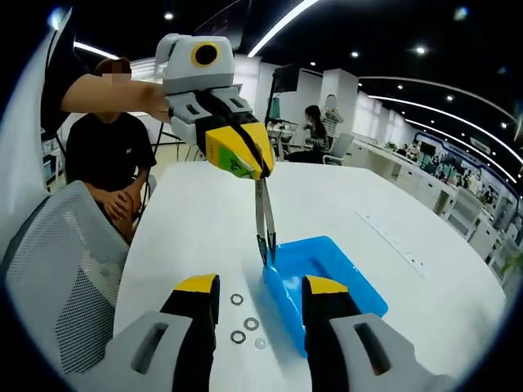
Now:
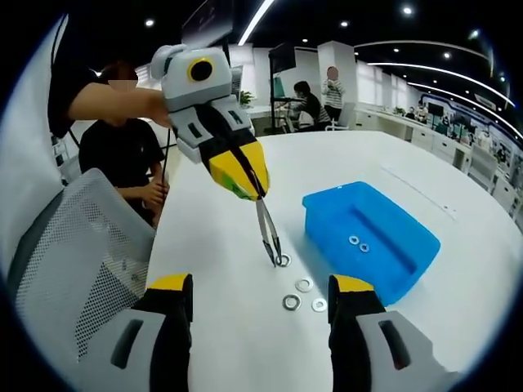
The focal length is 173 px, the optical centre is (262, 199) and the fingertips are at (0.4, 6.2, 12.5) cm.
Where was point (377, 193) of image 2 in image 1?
[337, 249]
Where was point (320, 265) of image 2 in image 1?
[270, 310]
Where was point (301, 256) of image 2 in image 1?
[254, 299]
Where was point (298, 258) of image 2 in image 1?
[250, 300]
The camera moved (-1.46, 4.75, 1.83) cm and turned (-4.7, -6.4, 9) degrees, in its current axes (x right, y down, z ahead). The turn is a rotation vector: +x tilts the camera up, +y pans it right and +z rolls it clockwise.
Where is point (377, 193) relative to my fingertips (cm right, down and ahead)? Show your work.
In image 1: (337, 249)
Lens distortion: too large to triangulate
Depth by eye ≈ 21.7 cm
Right of the camera ≈ 17.3 cm
Down from the camera ≈ -1.0 cm
Offset = (right, down, depth) - fingertips = (17.3, -1.0, 21.7) - (0.4, 6.2, 12.5) = (16.9, -7.2, 9.2) cm
Between the fingers? no
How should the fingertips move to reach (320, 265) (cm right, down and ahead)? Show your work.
In image 1: (270, 310)
Lens distortion: too large to triangulate
Depth by eye ≈ 18.8 cm
Right of the camera ≈ 7.0 cm
Down from the camera ≈ 7.9 cm
Offset = (right, down, depth) - fingertips = (7.0, 7.9, 18.8) - (0.4, 6.2, 12.5) = (6.6, 1.7, 6.3) cm
Between the fingers? no
